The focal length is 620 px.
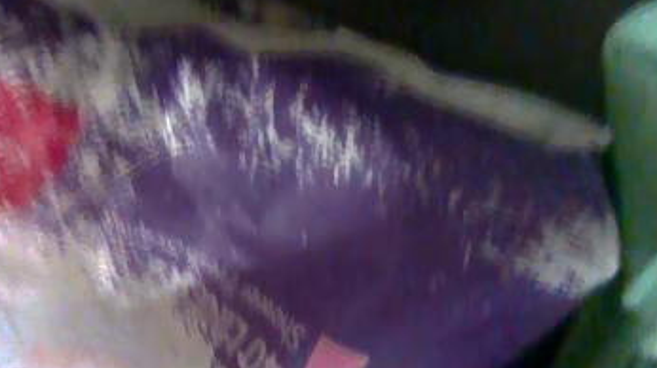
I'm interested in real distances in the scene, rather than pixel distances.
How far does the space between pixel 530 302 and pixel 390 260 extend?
1.7 centimetres

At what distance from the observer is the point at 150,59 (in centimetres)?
7.5

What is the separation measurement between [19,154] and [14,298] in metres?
0.023

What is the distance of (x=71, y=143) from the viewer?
0.252 ft

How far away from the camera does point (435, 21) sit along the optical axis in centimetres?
12.4

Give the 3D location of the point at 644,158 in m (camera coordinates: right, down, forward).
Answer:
(0.039, -0.003, 0.083)

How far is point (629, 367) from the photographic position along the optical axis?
0.271ft

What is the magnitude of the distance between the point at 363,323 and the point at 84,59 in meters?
0.048

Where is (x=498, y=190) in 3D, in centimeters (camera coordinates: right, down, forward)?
(2.0, 0.1, 7.5)

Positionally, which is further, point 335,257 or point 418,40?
point 418,40

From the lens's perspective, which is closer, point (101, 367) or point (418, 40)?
point (101, 367)

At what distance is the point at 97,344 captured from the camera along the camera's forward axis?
0.084 meters

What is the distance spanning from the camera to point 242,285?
7.8 centimetres

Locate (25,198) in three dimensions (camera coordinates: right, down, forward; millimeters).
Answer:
(-41, 2, 80)

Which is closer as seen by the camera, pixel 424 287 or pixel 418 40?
pixel 424 287

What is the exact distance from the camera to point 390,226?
0.075 metres

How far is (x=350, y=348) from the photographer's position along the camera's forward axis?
0.257ft

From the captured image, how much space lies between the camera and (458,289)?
0.076 meters

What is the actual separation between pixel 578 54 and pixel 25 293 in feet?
0.336
